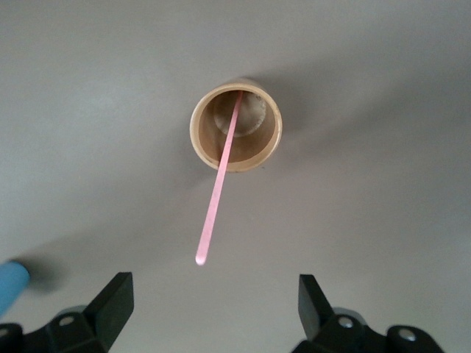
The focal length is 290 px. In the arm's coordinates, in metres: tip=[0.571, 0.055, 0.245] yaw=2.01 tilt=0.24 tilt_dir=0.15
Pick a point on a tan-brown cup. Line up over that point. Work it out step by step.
Tan-brown cup: at (259, 119)
Spot straight below the gripper: (239, 160)
Error right in the picture ≈ 0.027 m
Error up in the picture ≈ 0.058 m
Picture right, in the arm's axes = (cos(yaw), sin(yaw)) = (cos(2.01), sin(2.01)) = (-0.425, 0.905)
Picture up, in the arm's axes = (-sin(yaw), cos(yaw)) = (-0.905, -0.425)
Move = error right × picture right + error up × picture up = 0.027 × (-0.425, 0.905) + 0.058 × (-0.905, -0.425) = (-0.064, 0.000) m
Target = tip + move = (0.571, 0.055) + (-0.064, 0.000) = (0.507, 0.055) m
Distance to move = √((-0.064)² + 0.000²) = 0.064 m
Lined up to begin with (within 0.02 m)? 0.064 ≥ 0.02, so no
